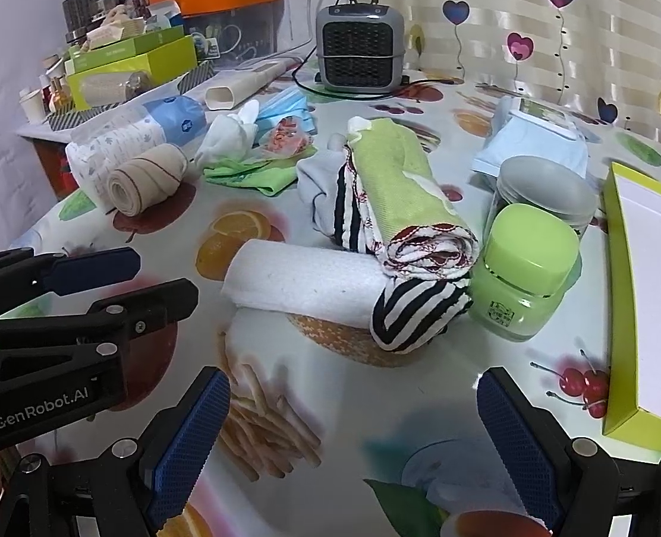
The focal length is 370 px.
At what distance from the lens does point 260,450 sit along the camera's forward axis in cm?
15.5

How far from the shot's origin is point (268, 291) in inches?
7.97

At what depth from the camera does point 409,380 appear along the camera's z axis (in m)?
0.18

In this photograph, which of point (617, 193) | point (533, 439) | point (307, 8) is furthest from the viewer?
point (307, 8)

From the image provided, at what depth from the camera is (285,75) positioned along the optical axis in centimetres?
57.5

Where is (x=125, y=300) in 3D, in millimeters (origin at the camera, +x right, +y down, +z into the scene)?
(-81, 12, 128)

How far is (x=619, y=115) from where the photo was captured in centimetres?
45.1

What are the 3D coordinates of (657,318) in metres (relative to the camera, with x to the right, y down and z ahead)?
(0.233, 0.035, 0.182)

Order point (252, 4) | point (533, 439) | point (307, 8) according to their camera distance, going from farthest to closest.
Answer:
1. point (307, 8)
2. point (252, 4)
3. point (533, 439)

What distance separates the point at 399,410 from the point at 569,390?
9.7 centimetres

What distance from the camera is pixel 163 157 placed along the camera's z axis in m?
0.29

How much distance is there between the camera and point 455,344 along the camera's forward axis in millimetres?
190

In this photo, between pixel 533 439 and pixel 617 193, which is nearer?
pixel 533 439

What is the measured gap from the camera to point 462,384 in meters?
0.17

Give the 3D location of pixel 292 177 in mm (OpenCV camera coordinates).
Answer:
(-33, -78, 307)

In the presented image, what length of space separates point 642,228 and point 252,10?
80.0 centimetres

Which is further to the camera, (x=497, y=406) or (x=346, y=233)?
(x=346, y=233)

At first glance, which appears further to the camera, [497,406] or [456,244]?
[456,244]

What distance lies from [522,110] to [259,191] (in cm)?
24.0

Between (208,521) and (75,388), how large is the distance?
0.09m

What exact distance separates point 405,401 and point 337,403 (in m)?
0.03

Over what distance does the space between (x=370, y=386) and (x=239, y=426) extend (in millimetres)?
68

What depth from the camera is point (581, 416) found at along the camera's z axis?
14.9cm
